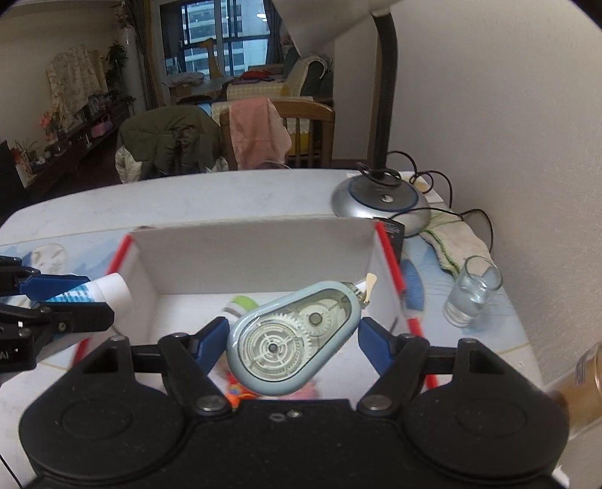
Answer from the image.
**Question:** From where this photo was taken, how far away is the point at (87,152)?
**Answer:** 266.4cm.

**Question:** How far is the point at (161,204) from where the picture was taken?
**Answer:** 51.3cm.

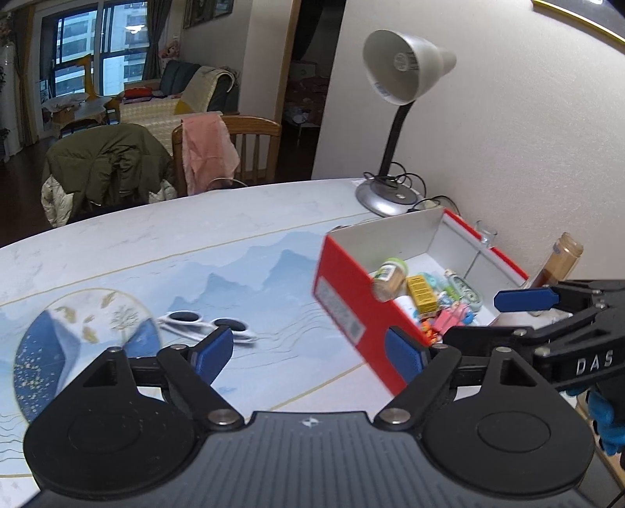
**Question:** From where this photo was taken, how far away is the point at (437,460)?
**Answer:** 4.3cm.

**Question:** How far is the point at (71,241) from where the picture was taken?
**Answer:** 42.1cm.

